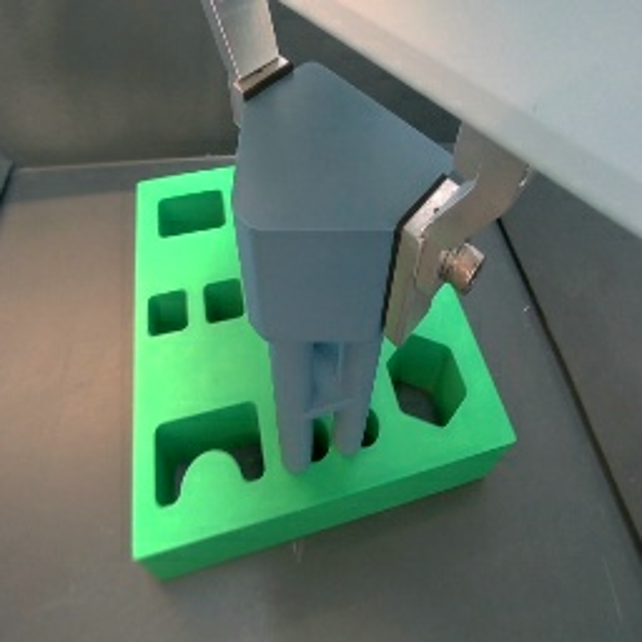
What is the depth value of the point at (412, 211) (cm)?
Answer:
11.1
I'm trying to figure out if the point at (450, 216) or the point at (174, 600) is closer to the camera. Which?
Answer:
point at (450, 216)
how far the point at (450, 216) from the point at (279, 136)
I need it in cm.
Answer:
5.8
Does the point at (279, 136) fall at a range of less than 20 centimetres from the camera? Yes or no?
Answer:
yes
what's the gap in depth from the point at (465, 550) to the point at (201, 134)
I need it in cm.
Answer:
15.6
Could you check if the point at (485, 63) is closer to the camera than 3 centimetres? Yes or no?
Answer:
no
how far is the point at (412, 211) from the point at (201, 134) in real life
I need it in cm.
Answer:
36.2
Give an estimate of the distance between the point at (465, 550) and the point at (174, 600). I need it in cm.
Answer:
18.9
